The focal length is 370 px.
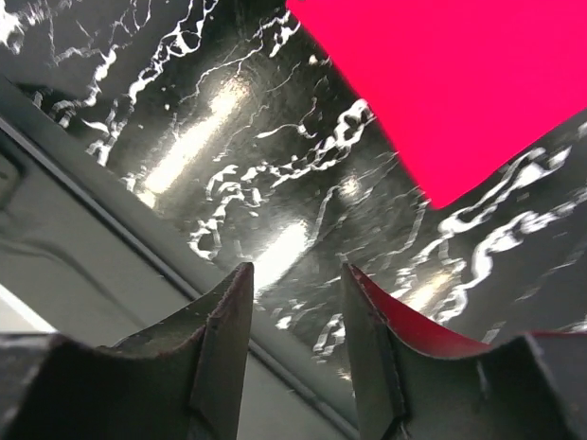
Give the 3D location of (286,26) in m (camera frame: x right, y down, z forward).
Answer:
(-0.006, -0.161, 0.309)

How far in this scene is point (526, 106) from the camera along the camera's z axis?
28.9 cm

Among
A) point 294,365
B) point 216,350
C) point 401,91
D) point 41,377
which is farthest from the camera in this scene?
point 294,365

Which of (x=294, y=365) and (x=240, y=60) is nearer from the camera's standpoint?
(x=240, y=60)

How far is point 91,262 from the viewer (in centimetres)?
35.7

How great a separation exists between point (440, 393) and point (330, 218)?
0.934 ft

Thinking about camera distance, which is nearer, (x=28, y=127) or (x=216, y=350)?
(x=216, y=350)

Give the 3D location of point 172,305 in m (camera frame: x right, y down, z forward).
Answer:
(-0.117, 0.082, 0.359)

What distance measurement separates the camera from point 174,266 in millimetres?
355

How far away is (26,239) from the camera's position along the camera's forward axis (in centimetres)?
35.7

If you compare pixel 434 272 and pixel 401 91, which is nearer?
pixel 401 91

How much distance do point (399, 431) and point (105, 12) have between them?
37.7 cm

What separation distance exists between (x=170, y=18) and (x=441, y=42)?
223mm

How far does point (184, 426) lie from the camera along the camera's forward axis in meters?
0.068

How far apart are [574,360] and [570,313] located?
385 millimetres

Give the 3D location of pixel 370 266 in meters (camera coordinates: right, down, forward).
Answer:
(0.071, 0.043, 0.339)

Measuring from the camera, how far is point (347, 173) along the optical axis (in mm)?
326

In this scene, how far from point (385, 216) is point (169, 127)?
0.208m

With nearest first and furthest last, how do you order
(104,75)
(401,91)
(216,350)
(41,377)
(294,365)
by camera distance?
(41,377) → (216,350) → (401,91) → (104,75) → (294,365)

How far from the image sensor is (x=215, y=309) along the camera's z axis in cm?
9.6

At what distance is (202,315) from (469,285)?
306 millimetres

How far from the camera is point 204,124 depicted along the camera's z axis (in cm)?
32.9

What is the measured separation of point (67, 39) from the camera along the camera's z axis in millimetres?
325
